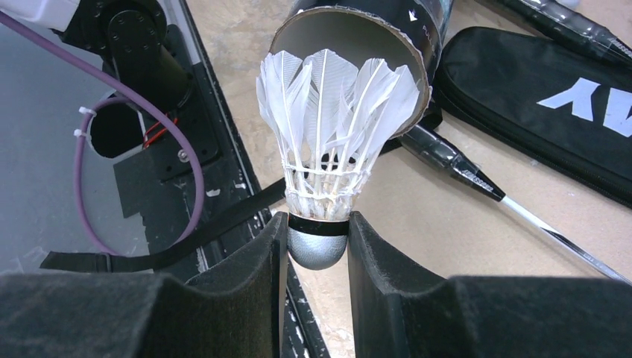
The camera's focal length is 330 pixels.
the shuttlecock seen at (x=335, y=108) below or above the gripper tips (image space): above
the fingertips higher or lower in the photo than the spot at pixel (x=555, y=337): higher
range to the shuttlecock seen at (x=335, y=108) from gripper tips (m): 0.055
